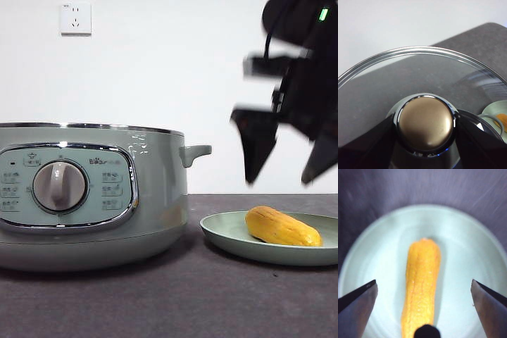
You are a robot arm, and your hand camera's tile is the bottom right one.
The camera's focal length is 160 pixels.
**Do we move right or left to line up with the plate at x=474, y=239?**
right

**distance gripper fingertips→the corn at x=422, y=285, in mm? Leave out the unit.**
38

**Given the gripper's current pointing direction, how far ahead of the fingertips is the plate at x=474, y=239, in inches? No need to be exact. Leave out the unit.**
3

